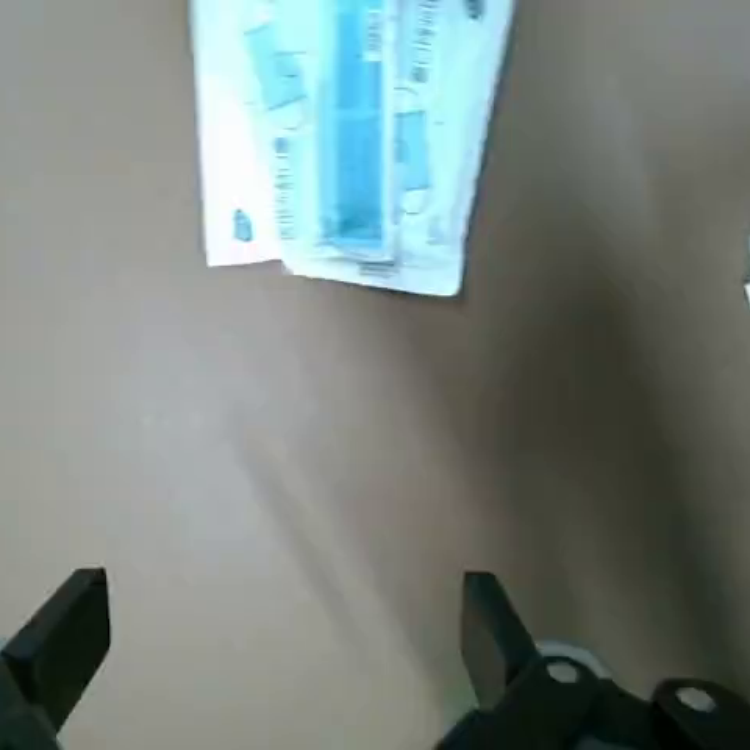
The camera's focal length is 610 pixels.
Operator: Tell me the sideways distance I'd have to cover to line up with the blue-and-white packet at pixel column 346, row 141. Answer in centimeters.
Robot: 2.1 cm right
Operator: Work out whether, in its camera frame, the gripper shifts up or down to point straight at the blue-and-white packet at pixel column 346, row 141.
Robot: up
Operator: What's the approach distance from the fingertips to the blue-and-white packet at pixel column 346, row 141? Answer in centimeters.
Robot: approximately 32.7 cm
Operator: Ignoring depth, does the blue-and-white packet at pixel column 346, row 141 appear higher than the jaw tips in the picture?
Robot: yes
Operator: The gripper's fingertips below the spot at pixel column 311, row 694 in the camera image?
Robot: no
